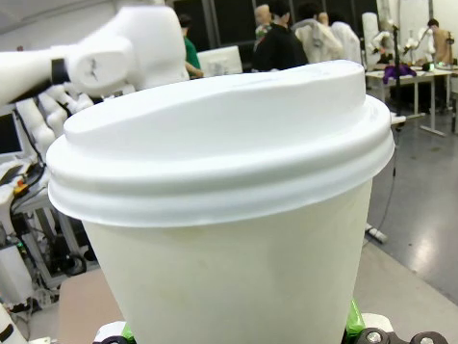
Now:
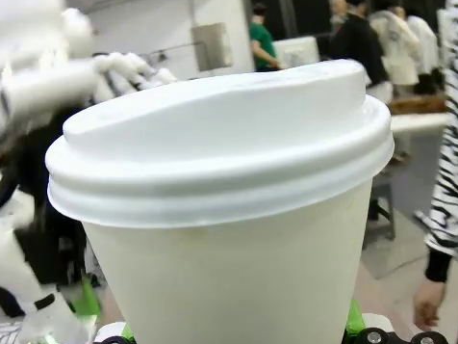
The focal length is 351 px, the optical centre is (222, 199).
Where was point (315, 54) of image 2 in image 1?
[238, 63]
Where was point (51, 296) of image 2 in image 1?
[10, 327]
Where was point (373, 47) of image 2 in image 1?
[297, 55]
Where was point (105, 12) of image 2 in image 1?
[32, 27]
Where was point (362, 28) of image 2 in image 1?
[286, 37]
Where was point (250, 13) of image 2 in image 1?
hidden
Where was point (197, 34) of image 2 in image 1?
hidden
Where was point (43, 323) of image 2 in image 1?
out of view
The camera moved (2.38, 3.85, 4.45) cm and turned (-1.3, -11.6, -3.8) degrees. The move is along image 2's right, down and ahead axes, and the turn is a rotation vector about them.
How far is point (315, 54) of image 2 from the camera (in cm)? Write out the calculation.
Match in image 1: (238, 63)
Lens distortion: too large to triangulate
Estimated depth ≈ 458.0 cm
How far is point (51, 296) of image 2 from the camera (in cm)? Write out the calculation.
Match in image 1: (10, 327)
Lens distortion: too large to triangulate
Estimated depth ≈ 76.0 cm
